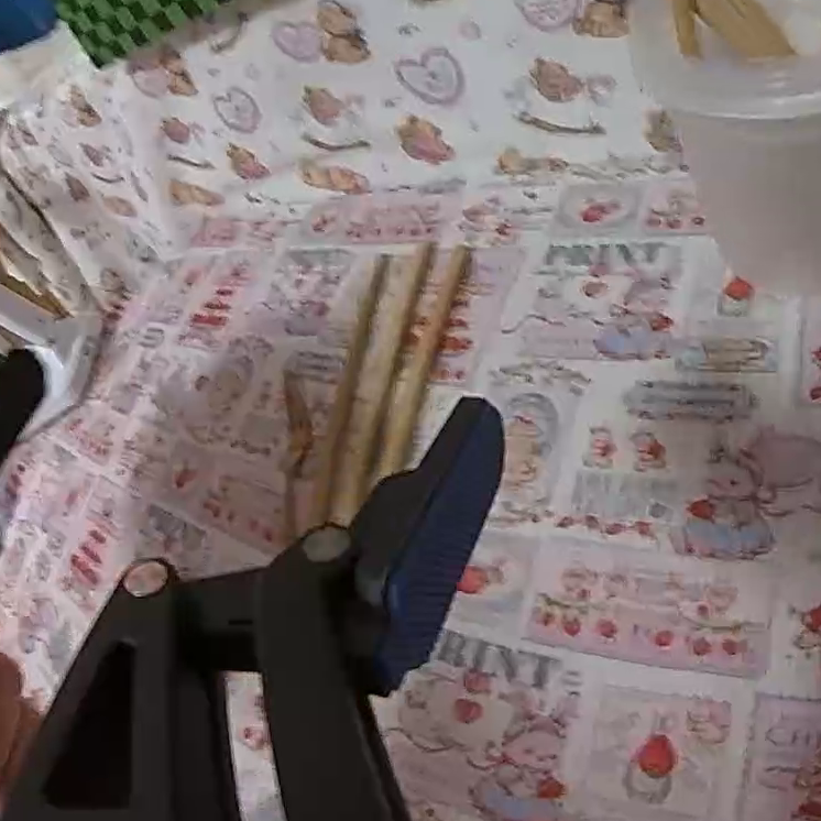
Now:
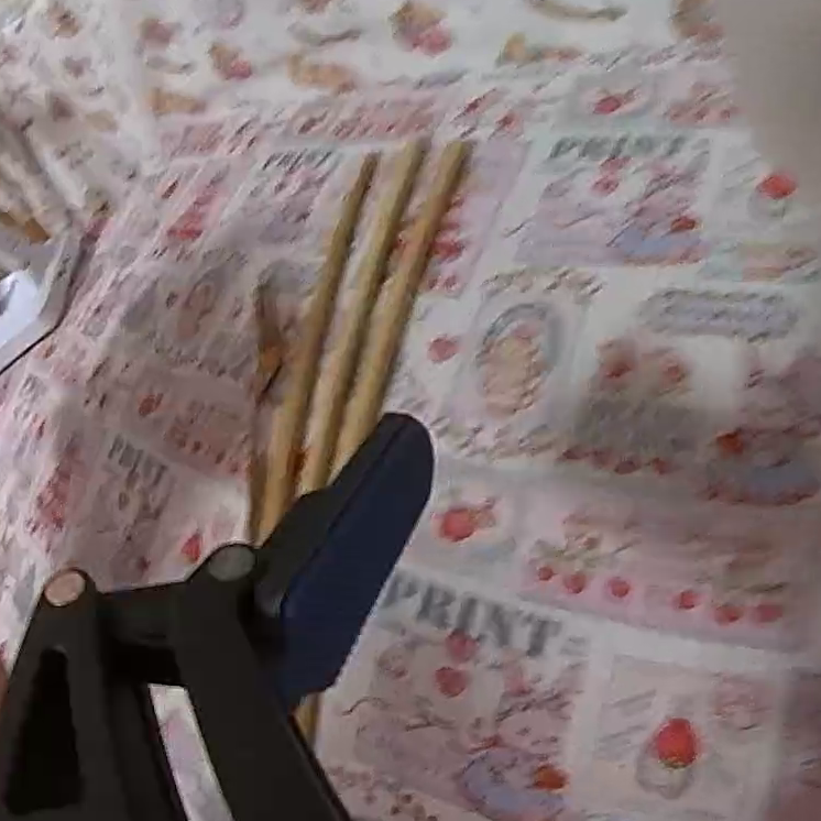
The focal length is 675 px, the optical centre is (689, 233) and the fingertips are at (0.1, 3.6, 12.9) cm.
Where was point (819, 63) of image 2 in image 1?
[768, 191]
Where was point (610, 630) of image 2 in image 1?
[600, 664]
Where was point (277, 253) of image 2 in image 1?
[301, 344]
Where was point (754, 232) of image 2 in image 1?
[720, 330]
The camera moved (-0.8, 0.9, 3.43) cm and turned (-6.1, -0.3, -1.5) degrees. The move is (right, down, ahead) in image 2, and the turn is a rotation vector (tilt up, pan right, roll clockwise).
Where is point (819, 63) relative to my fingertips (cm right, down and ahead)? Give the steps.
In image 1: (768, 191)
Lens distortion: too large to triangulate
Estimated depth ≈ 16.7 cm
Right of the camera ≈ 3.3 cm
Down from the camera ≈ -4.4 cm
Offset = (right, down, depth) - fingertips = (3.3, -4.4, 16.7) - (0.1, 3.6, 12.9) = (3.2, -8.0, 3.8) cm
Between the fingers? no
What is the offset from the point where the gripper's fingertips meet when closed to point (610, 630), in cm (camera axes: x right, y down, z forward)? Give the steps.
In image 1: (600, 664)
Lens distortion: too large to triangulate
Estimated depth ≈ 13.9 cm
Right of the camera ≈ -1.9 cm
Down from the camera ≈ 9.4 cm
Offset = (right, down, depth) - fingertips = (-1.9, 9.4, 13.9) - (0.1, 3.6, 12.9) = (-2.0, 5.8, 1.0) cm
Between the fingers? no
